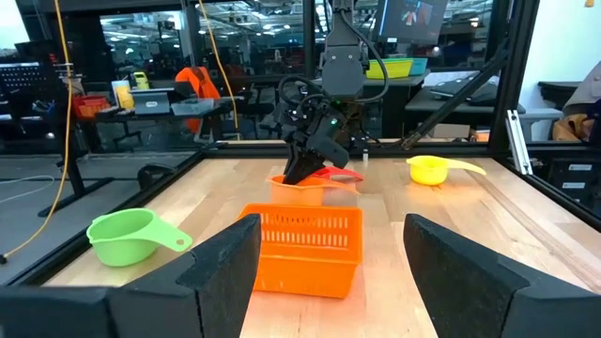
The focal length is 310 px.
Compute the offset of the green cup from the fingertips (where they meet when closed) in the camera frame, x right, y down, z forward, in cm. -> (-21.2, 5.8, 26.0)
